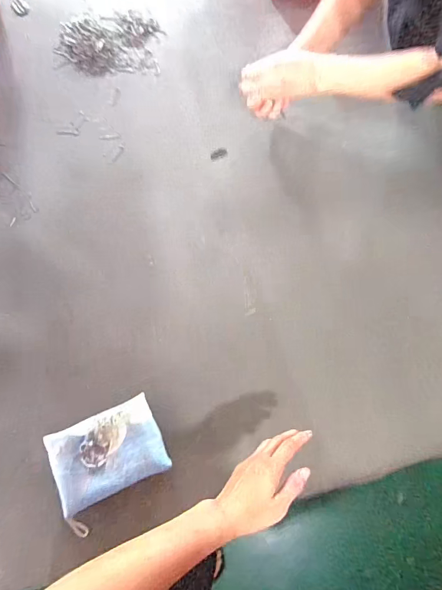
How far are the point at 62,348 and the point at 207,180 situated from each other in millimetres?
411

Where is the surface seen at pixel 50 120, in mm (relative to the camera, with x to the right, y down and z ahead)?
(-346, -354, 729)

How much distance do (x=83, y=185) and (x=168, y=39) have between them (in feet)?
1.27

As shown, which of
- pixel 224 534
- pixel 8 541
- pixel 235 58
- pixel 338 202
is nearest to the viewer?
pixel 224 534

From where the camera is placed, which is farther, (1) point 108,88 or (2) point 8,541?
(1) point 108,88

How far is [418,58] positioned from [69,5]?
757 mm

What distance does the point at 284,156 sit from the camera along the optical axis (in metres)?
0.71

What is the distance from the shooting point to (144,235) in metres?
0.67

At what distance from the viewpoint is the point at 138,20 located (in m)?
0.79

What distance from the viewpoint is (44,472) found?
0.57m

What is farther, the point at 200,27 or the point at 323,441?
the point at 200,27

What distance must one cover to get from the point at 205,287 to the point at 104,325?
0.19 m

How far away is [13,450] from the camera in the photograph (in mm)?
579

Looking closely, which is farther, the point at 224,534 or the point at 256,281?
the point at 256,281

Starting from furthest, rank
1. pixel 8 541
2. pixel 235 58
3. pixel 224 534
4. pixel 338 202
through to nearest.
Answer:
pixel 235 58 → pixel 338 202 → pixel 8 541 → pixel 224 534

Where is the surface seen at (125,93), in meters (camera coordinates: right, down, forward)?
(-0.198, -0.419, 0.746)

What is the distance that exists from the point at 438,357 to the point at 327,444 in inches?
9.71

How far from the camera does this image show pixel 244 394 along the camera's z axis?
23.40 inches

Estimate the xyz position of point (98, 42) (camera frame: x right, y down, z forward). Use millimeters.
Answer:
(-262, -540, 768)

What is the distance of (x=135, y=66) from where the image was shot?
768 millimetres

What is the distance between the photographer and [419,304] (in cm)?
64.4

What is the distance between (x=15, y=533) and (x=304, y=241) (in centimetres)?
66.9

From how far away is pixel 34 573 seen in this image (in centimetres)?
52.3
